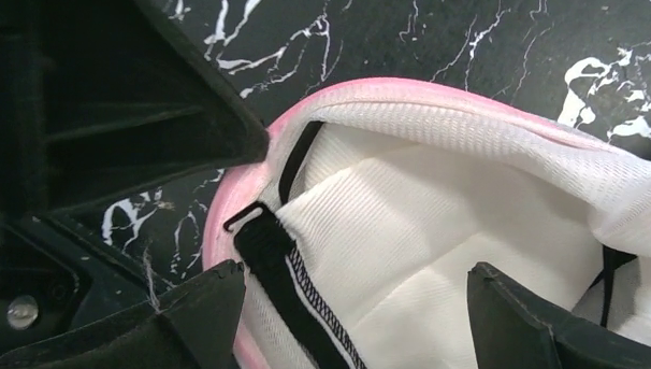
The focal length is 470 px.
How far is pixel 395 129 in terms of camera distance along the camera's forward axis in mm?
157

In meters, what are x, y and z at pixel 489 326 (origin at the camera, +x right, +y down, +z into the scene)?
(0.042, 0.036, 0.113)

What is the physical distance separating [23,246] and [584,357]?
32.4 centimetres

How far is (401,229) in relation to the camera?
7.37 inches

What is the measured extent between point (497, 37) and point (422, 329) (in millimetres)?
160

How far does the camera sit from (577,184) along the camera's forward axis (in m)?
0.137

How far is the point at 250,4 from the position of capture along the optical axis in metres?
0.295

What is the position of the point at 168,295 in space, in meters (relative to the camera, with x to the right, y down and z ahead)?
(-0.037, 0.027, 0.114)

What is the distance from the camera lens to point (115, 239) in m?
0.286

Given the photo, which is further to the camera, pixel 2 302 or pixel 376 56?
pixel 2 302

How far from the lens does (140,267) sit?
0.279 m

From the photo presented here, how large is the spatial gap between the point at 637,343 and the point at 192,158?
136mm

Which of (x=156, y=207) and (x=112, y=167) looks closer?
(x=112, y=167)

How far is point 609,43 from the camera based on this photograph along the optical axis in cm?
23.0

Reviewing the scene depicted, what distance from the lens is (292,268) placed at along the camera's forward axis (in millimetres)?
168

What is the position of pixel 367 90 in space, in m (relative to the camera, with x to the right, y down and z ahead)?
(0.015, -0.032, 0.164)

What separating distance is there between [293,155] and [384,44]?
0.395 ft

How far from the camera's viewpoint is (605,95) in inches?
8.84

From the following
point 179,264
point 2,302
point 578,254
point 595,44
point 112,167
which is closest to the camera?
point 112,167

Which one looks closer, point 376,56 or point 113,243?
point 376,56

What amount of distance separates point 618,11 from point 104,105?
0.797 ft

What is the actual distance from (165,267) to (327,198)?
140mm

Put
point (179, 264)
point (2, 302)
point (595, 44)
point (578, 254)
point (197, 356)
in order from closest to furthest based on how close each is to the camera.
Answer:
point (197, 356), point (578, 254), point (595, 44), point (179, 264), point (2, 302)
